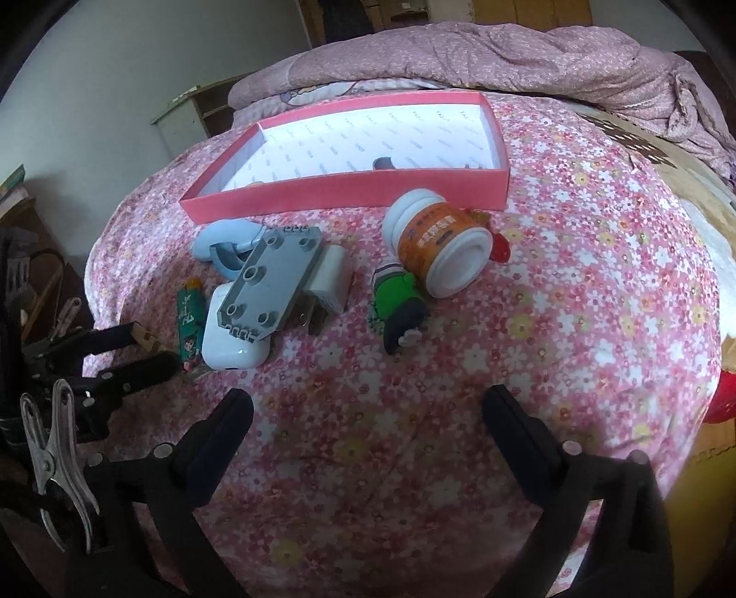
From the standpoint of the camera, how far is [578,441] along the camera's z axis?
0.282 feet

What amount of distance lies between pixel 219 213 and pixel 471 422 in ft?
0.824

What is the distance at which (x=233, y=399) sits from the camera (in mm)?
91

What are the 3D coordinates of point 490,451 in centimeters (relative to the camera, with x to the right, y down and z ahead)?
(5.0, 5.8, 9.8)

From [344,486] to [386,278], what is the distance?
0.097 metres

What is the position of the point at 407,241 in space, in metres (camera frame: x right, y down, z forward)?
(0.018, -0.031, 0.128)

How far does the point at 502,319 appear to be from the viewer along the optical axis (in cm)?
12.7

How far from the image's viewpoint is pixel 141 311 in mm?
199

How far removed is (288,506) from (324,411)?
49 millimetres

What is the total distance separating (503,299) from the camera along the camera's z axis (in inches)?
5.22

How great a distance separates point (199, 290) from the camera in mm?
180

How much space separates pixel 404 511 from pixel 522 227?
0.167 m

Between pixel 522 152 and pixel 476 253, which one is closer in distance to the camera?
pixel 476 253

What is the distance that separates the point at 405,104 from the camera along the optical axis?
9.99 inches

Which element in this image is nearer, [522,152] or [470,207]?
[470,207]

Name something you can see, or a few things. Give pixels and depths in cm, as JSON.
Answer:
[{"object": "tray", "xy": [345, 191], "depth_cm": 17.9}, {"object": "small cabinet", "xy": [184, 120], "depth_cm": 103.5}, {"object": "white plug", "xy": [329, 285], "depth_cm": 13.6}, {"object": "orange-labelled white bottle", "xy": [437, 244], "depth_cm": 11.5}]

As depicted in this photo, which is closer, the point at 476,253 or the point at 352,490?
the point at 352,490

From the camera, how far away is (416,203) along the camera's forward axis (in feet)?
0.421
